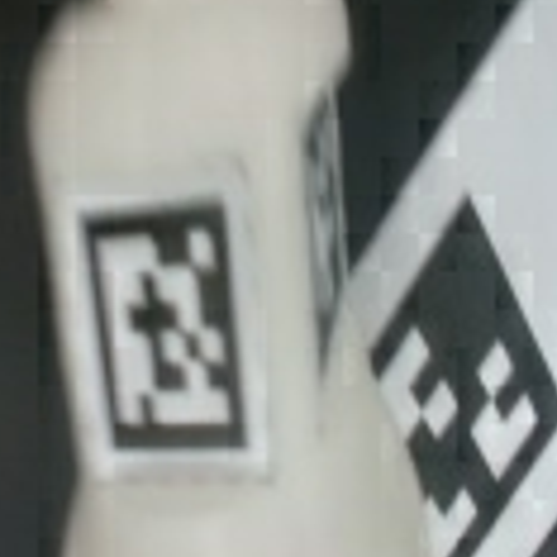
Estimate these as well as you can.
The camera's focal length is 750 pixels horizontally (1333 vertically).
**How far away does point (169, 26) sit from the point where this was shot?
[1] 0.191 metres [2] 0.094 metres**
2

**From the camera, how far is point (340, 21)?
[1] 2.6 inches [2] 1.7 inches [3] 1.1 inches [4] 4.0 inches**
4

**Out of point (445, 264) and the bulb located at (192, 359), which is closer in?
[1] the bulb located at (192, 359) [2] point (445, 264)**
1

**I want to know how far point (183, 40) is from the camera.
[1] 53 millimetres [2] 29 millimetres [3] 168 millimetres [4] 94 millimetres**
4

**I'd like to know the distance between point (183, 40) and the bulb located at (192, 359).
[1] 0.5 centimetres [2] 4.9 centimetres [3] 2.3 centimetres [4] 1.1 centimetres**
3

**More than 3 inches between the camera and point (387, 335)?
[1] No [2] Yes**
2

